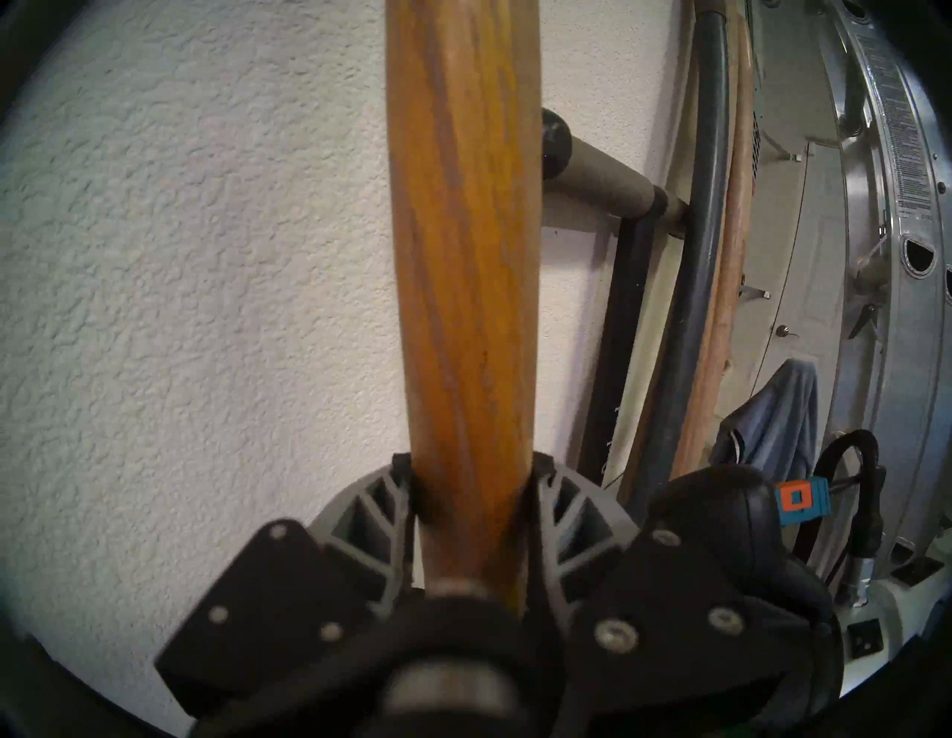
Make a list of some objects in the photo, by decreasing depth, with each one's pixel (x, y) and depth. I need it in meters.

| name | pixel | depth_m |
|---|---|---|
| blue-gray cloth | [774, 433] | 0.748 |
| black pole | [668, 407] | 0.311 |
| black pole | [636, 236] | 0.276 |

